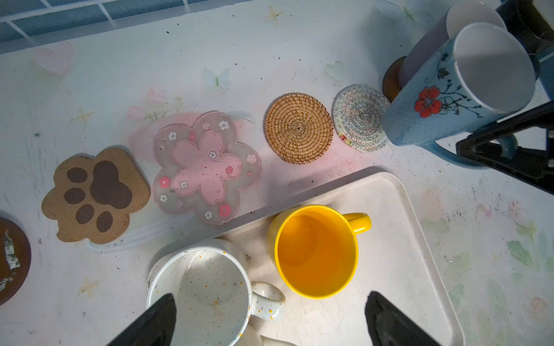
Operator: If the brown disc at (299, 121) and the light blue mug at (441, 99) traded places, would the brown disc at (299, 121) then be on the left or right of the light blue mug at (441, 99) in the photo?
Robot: right
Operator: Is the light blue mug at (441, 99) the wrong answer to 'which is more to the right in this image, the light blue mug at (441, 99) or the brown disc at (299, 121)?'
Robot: no
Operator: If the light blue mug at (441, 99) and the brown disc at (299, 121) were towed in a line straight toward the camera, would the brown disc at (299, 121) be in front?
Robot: no
